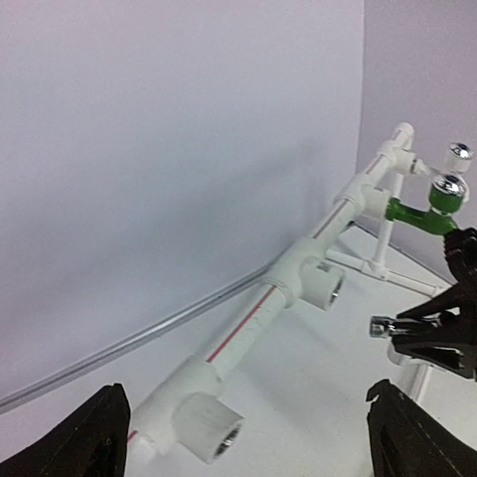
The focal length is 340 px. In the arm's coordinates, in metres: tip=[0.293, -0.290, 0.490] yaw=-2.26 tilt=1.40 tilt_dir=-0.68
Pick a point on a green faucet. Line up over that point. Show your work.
Green faucet: at (418, 215)
Spot straight below the gripper: below the picture
Gap right in the picture ≈ 0.178 m
Gap up in the picture ≈ 0.244 m
Picture right, in the arm's axes = (cos(yaw), sin(yaw)) = (cos(-2.26), sin(-2.26)) = (-0.636, -0.772)
Picture up, in the arm's axes = (-sin(yaw), cos(yaw)) = (0.772, -0.636)
Move = gap right × picture right + gap up × picture up = 0.178 × (-0.636, -0.772) + 0.244 × (0.772, -0.636) = (0.075, -0.293) m
Goal = tip + move = (0.293, -0.290) + (0.075, -0.293) = (0.368, -0.583) m
Distance to move = √(0.075² + (-0.293)²) = 0.302 m
Lined up before moving (within 0.02 m)? 0.302 ≥ 0.02, so no
